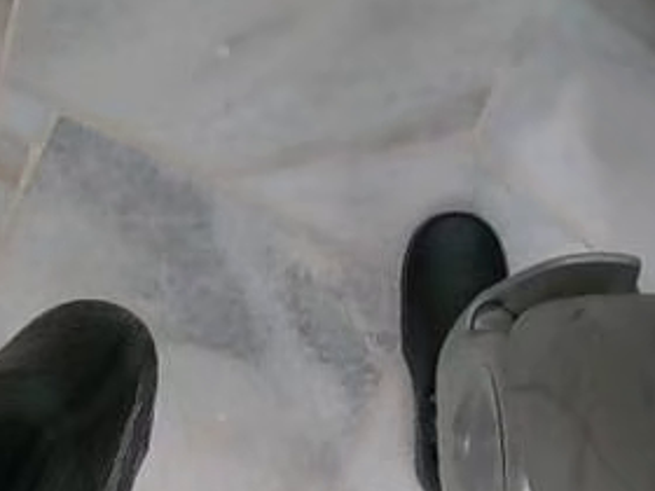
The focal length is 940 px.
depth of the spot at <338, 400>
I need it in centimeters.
59.4cm.
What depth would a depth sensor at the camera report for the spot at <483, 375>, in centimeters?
34.0cm.
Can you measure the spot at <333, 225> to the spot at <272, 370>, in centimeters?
9.9cm.
